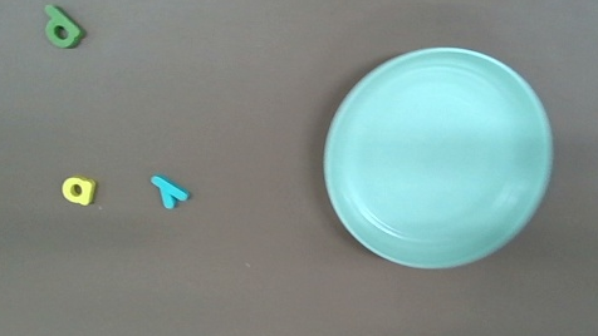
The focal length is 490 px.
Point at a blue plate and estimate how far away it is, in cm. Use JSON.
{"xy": [440, 151], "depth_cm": 44.2}
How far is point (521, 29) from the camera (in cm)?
41.9
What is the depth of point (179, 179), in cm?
44.8
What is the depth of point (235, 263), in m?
0.472
